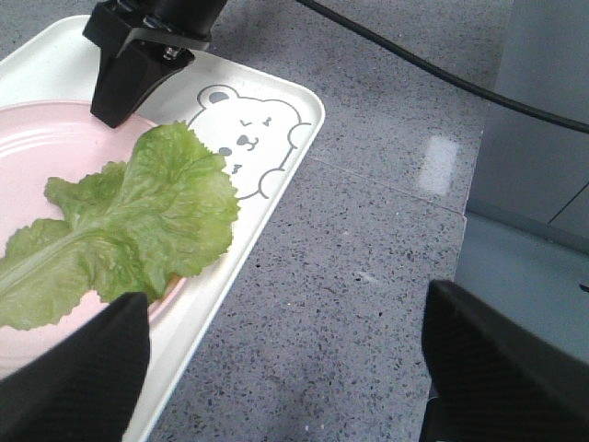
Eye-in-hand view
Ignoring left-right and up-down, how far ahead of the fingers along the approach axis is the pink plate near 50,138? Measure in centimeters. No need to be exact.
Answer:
25 centimeters.
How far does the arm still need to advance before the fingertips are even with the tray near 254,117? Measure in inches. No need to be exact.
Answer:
11 inches.
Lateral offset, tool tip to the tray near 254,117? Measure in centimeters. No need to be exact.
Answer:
Left by 2 centimeters.
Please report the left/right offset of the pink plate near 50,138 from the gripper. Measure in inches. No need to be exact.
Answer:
Left by 7 inches.
